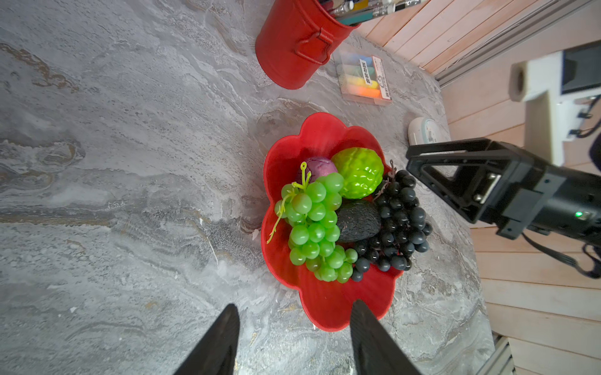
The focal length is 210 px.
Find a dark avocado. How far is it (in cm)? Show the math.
Pixel: (357, 212)
Opposite edges: (357, 200), (360, 239)
Size in the image = sqrt((360 - 357)**2 + (239 - 200)**2) = 39 px
Actual size ~ 5.0 cm
Distance from the camera = focal length * actual size / size in the image = 210 * 5.0 / 39 = 26.9 cm
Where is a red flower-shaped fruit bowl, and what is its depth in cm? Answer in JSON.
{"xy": [324, 137], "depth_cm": 29.6}
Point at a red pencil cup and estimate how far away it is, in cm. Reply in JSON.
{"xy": [301, 34], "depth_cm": 23.9}
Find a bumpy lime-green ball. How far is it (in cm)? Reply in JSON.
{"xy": [357, 162], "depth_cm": 27.2}
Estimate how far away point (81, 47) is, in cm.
19.7
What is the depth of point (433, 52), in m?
0.58
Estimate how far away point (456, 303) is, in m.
0.47
